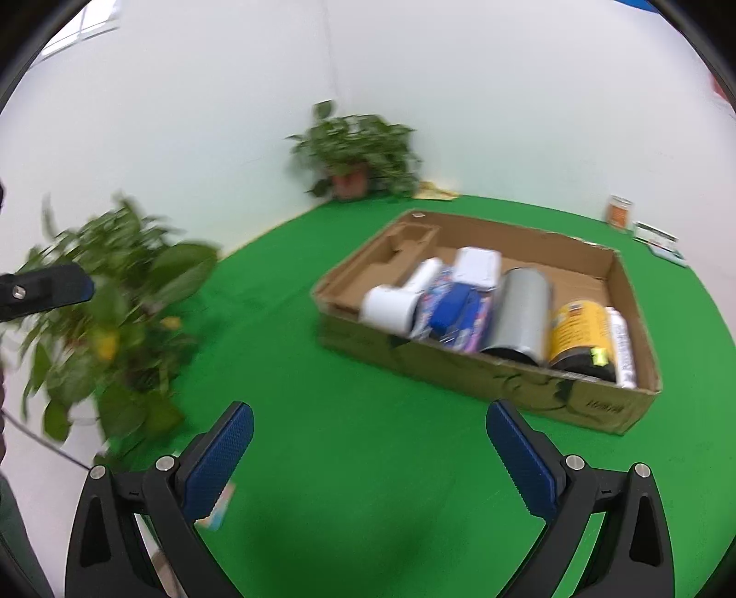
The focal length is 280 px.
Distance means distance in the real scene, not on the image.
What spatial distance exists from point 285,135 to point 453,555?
107.6 centimetres

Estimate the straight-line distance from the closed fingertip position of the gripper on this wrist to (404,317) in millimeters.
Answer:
168

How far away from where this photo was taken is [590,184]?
24.53 inches

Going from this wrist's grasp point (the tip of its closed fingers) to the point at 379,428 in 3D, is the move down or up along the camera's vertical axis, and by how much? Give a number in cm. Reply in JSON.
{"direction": "down", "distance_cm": 8.1}

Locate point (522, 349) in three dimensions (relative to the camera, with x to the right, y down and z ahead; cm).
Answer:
(14.1, 2.9, 23.2)

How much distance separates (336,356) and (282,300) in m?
0.200

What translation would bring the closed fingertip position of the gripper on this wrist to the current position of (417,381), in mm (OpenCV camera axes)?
(58, 38, 196)

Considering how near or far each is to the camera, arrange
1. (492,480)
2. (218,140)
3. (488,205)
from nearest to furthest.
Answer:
1. (492,480)
2. (218,140)
3. (488,205)

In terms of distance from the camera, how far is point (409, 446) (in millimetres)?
263

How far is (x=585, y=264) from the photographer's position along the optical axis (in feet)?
1.326

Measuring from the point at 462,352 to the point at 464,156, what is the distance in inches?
33.83

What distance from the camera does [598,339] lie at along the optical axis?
20.8 cm

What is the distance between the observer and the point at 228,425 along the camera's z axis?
0.272 ft

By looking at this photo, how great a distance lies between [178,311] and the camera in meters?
0.570

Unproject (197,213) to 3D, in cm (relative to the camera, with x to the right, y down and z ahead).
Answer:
(-48.0, -29.5, 65.9)

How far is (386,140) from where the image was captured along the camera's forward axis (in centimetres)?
80.7

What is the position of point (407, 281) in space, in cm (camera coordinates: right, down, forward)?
(6.0, -5.4, 41.5)

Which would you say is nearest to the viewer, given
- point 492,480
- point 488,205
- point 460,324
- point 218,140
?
point 492,480

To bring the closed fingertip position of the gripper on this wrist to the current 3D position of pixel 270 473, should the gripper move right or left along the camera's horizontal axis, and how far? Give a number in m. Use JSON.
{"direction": "left", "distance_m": 0.104}

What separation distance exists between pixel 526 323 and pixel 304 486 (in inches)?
10.79

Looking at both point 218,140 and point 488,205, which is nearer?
point 218,140

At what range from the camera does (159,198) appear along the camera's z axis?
553mm

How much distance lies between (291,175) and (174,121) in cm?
46.3

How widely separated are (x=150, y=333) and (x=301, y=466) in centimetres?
30.5

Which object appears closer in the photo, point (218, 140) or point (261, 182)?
point (218, 140)

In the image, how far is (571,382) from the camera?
0.647 feet
